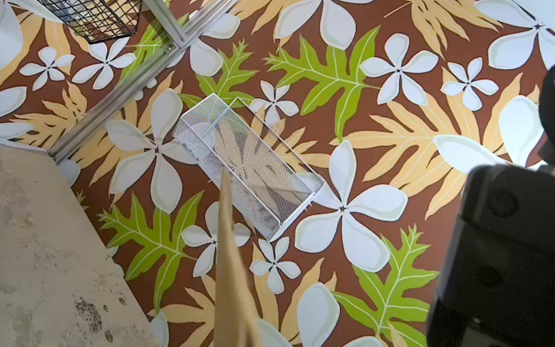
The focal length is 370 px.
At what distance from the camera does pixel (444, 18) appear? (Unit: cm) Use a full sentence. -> The distance between the camera and pixel (444, 18) comes out to 77.8 cm.
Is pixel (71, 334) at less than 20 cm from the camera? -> no
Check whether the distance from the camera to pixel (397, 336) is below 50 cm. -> no
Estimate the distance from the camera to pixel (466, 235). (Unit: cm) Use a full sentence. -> The z-distance from the camera to pixel (466, 235) is 14.4 cm.
